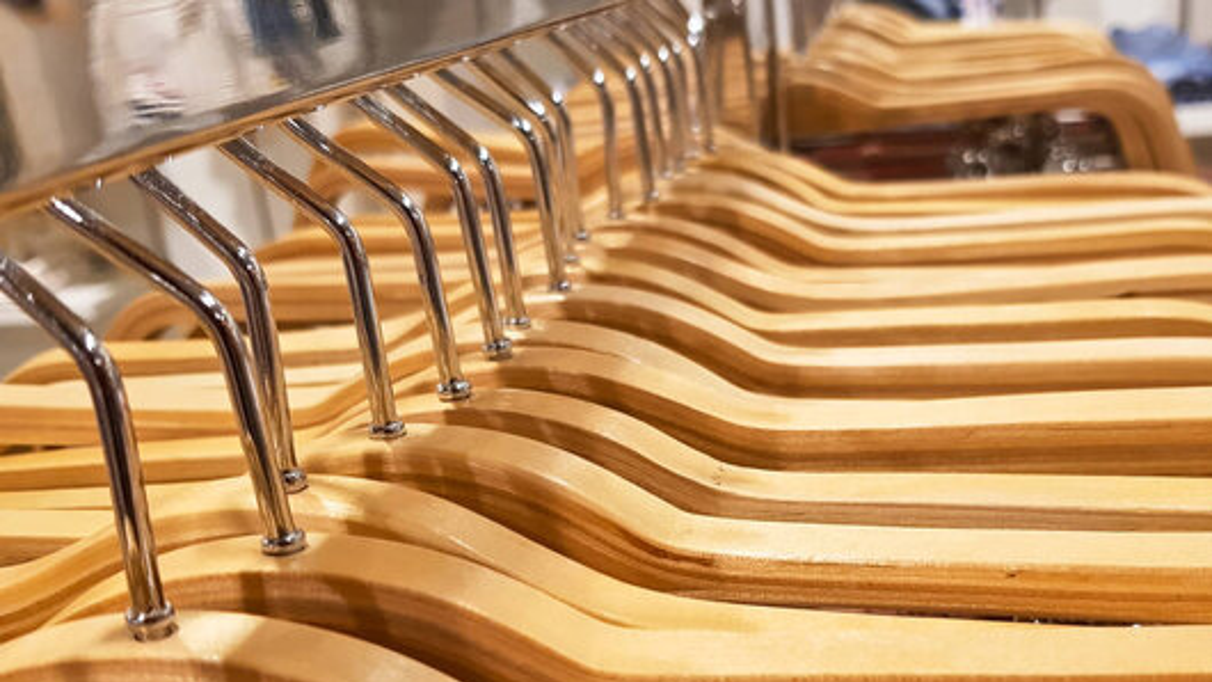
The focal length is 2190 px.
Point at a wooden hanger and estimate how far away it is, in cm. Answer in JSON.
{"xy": [783, 213], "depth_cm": 67.2}
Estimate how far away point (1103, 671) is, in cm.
41.8
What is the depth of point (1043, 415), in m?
0.518
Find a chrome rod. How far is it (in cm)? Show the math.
Location: (227, 360)
Endpoints: (72, 200), (300, 548)
Apparent size = sqrt((300 - 72)**2 + (548 - 200)**2) = 416 px
True size ~ 7.9 cm
Depth = focal length * true size / apparent size = 2190 * 7.9 / 416 = 41.6 cm
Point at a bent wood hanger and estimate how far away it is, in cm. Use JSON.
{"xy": [993, 282], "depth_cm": 61.2}
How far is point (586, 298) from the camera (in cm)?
55.3
